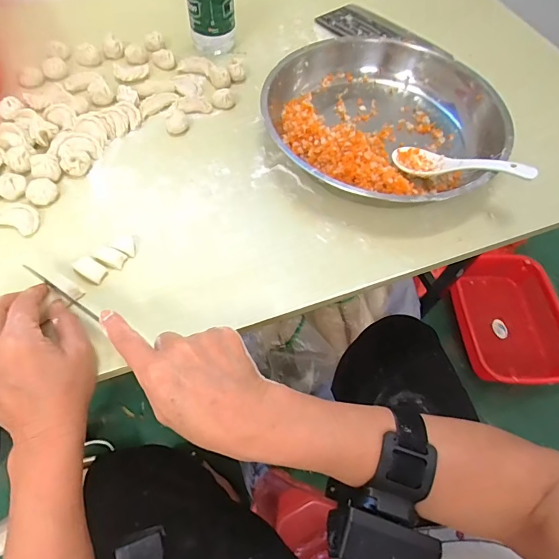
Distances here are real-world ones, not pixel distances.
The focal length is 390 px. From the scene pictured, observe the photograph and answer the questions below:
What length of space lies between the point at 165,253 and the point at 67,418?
0.533 feet

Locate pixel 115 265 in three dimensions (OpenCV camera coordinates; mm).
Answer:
(-149, -13, 356)

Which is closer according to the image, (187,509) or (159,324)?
(159,324)

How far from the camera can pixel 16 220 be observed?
14.48 inches

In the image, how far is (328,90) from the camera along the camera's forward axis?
507 mm

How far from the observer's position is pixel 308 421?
0.840 feet

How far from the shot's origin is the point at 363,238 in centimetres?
39.6

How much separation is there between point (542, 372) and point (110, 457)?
108.5cm

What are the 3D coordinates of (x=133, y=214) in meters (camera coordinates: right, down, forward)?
(-0.147, -0.065, 0.394)

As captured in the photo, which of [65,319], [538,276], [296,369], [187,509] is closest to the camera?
[65,319]

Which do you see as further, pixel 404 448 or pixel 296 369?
pixel 296 369

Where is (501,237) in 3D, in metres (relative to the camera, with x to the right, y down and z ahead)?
(0.234, -0.044, 0.412)

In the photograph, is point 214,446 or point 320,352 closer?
point 214,446

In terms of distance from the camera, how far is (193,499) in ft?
1.510

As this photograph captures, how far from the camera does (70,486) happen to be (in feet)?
0.854

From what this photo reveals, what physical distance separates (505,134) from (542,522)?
36.5cm

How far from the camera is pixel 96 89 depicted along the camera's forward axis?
452 millimetres

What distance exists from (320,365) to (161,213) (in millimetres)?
637

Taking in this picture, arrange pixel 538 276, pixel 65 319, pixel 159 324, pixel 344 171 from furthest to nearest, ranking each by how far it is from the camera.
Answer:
pixel 538 276
pixel 344 171
pixel 159 324
pixel 65 319

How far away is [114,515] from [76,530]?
0.235 m

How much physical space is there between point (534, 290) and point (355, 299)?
59.3cm

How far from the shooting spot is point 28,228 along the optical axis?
1.206 ft

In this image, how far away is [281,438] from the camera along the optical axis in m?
0.251
